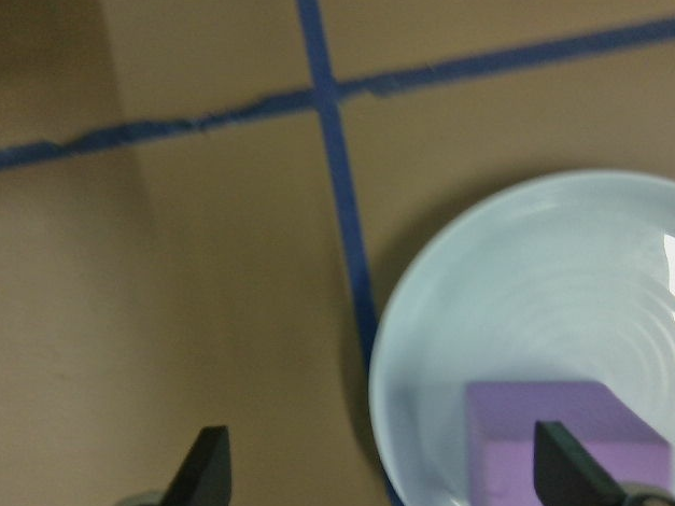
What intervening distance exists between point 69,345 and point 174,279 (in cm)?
7.1

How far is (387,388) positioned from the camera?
24.2 cm

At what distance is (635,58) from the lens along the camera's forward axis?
226mm

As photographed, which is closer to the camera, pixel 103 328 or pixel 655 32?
pixel 655 32

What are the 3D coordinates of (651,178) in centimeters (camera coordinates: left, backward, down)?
(-13.7, -21.5, -3.3)

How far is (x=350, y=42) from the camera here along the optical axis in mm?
240

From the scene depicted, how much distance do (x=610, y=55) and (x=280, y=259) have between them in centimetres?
18.3

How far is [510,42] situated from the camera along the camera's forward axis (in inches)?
9.12

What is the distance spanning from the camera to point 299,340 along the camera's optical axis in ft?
0.834

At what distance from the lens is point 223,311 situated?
0.845 feet

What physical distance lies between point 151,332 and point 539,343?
0.646 feet

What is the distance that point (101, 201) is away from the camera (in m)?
0.260

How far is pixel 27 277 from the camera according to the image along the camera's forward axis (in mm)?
269

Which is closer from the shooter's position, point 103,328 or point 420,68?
point 420,68

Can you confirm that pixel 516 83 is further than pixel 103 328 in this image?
No

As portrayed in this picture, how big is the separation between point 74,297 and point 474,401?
0.693 feet

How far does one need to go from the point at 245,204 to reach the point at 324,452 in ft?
0.440

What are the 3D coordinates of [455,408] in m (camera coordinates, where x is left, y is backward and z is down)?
(-0.058, -0.245, 0.077)

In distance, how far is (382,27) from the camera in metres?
0.237

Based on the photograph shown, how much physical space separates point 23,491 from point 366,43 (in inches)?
12.02

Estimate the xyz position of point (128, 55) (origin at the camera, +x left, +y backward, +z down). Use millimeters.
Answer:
(105, -252, -100)
